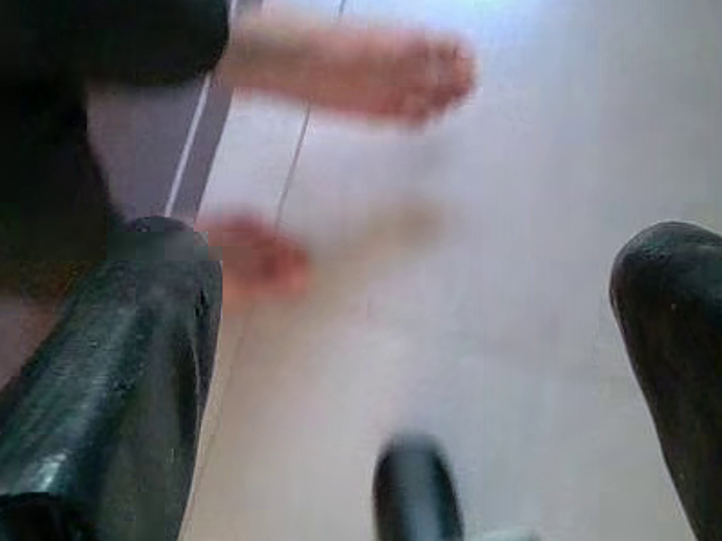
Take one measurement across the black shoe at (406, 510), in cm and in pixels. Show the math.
Real size ≈ 7.1 cm
Edge pixels: (374, 518), (455, 498)
Size in pixels = √((455 − 374)² + (518 − 498)²) = 83 px
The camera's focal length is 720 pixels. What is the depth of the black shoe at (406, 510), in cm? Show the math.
Distance from the camera = focal length × real size / size in pixels = 720 × 7.1 / 83 = 61.6 cm
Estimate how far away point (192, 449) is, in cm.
8.4
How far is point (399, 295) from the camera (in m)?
0.68
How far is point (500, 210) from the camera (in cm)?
70.3
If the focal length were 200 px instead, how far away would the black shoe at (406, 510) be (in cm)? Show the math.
Distance from the camera = focal length × real size / size in pixels = 200 × 7.1 / 83 = 17.1 cm
